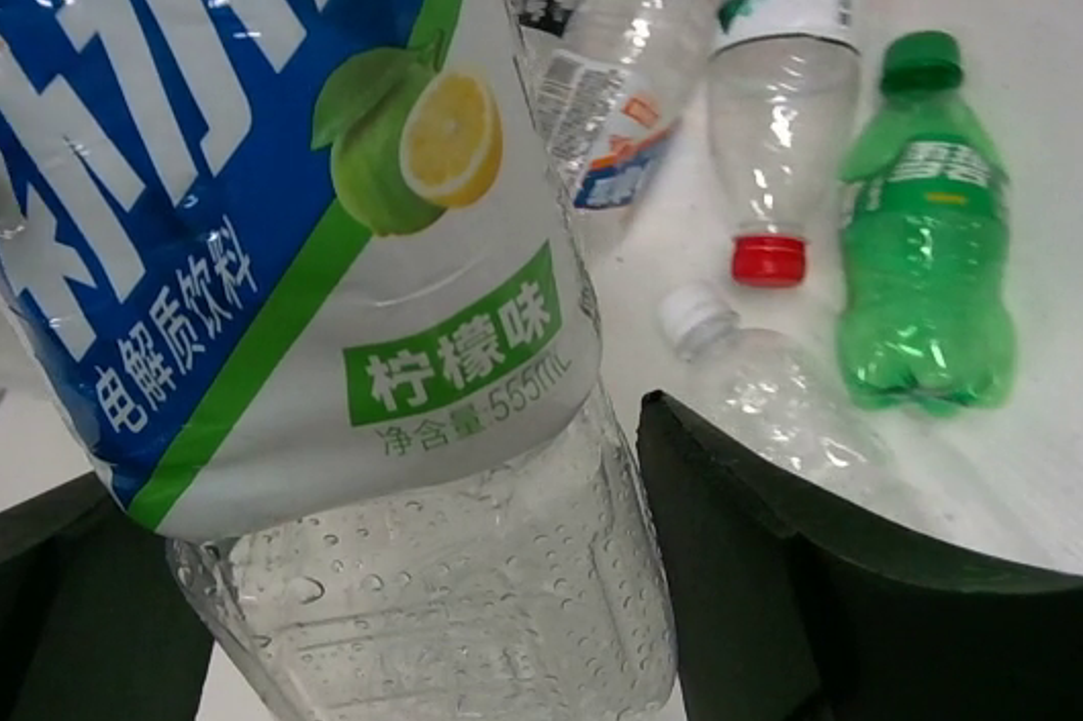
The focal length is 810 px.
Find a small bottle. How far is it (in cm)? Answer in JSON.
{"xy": [785, 66], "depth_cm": 34.3}
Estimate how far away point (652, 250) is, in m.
0.427
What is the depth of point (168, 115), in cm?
6.2
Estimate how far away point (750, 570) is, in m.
0.089
